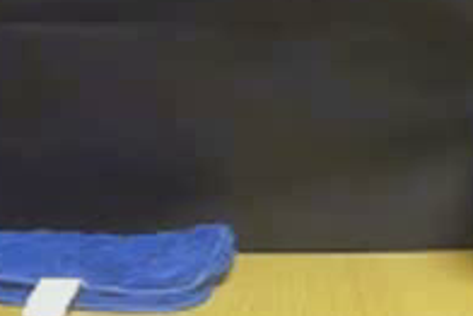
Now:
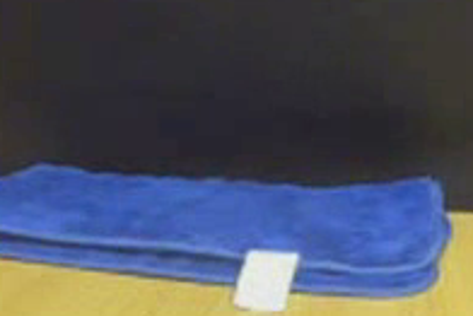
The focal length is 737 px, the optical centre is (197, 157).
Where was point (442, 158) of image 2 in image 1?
[225, 204]
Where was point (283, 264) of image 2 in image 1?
[66, 287]
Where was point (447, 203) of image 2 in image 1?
[237, 245]
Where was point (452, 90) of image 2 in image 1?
[229, 145]
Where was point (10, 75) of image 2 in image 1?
out of view
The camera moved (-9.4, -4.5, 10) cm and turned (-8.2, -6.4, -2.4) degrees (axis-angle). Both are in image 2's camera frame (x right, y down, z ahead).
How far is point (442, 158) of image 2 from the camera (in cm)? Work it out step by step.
Same point in image 1: (225, 204)
Lens distortion: too large to triangulate
Depth ~ 57.2 cm
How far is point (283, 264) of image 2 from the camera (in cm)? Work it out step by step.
Same point in image 1: (66, 287)
Lens distortion: too large to triangulate
Depth ~ 45.4 cm
